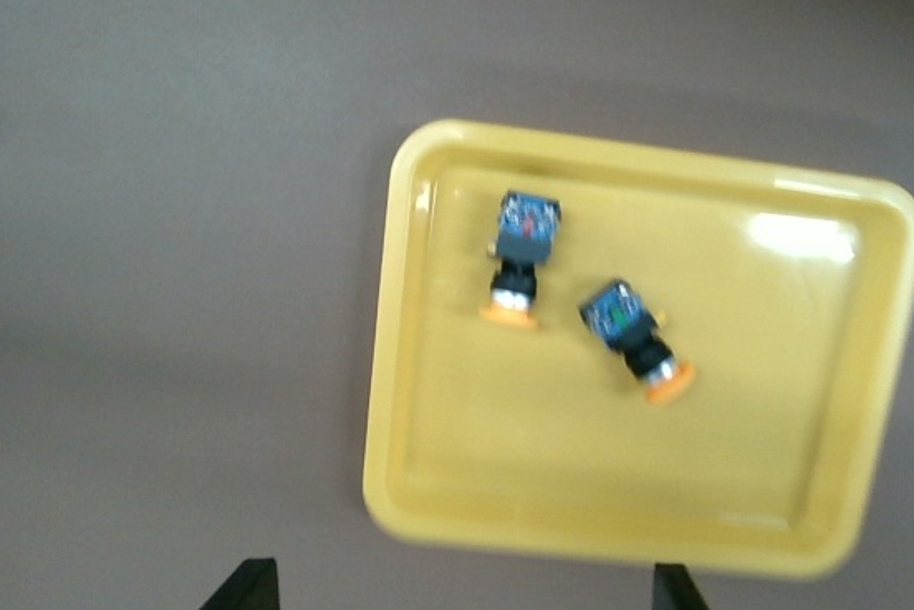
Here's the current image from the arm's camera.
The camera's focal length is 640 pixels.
Along the camera's viewing axis, the tray is 44.9 cm out.
The real-world width of the tray is close to 33.6 cm.
